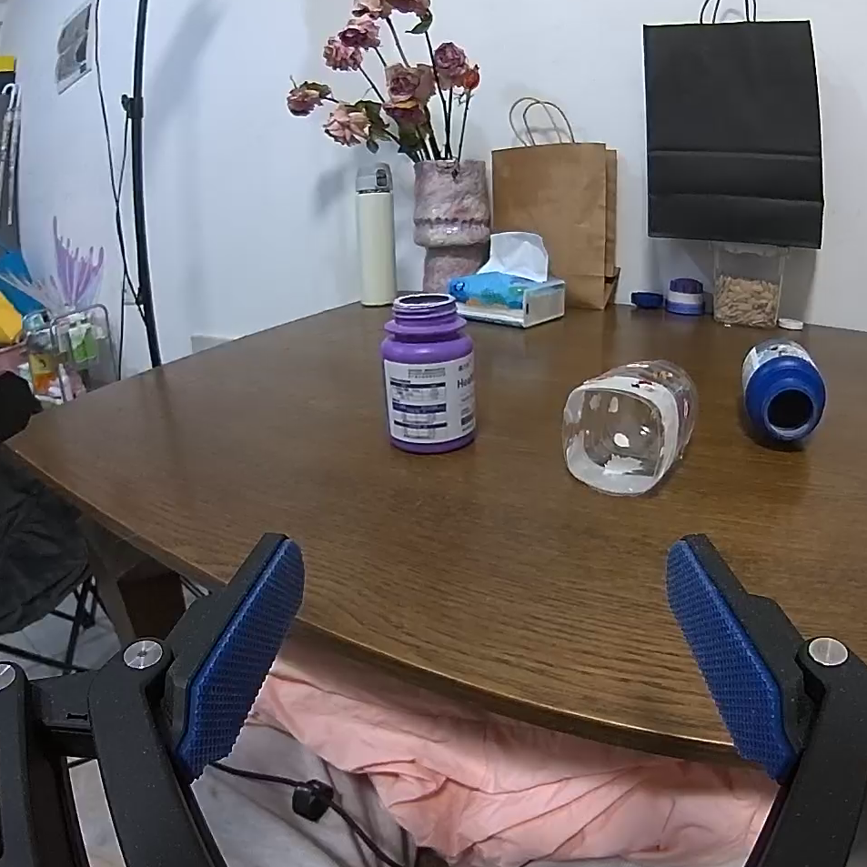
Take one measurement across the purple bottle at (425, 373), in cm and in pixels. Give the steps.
True size: about 5.8 cm
Opposite edges: (384, 375), (473, 371)
Size in the image = sqrt((473 - 384)^2 + (375 - 371)^2) = 89 px
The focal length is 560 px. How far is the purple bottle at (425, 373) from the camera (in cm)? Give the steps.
Distance = focal length * true size / size in the image = 560 * 5.8 / 89 = 36.5 cm
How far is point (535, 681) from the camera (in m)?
0.185
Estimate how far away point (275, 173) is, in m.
1.163
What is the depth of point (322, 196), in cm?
112.4
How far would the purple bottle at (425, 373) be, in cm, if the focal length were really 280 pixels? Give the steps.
Distance = focal length * true size / size in the image = 280 * 5.8 / 89 = 18.2 cm
